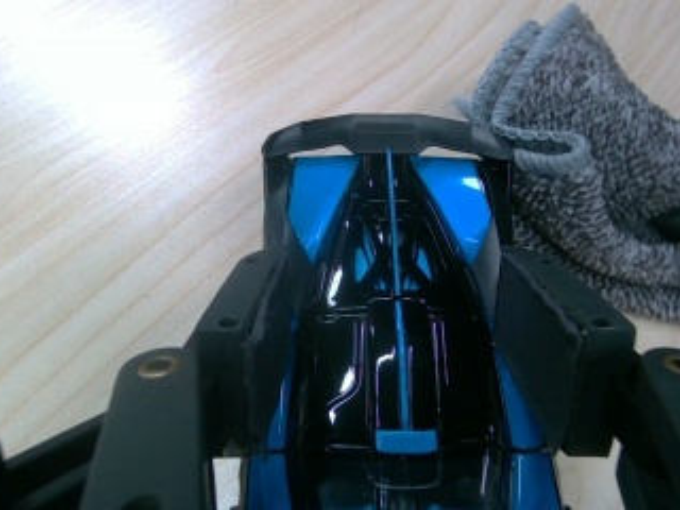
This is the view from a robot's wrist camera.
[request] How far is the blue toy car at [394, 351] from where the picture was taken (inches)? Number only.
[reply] 3.5
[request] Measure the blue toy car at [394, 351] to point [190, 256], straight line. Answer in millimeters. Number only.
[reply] 82
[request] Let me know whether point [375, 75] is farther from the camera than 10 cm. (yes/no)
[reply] yes
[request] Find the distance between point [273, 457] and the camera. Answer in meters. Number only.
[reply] 0.083
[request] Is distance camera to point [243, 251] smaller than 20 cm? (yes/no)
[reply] yes
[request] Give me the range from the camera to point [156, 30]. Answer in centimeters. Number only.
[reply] 20.8
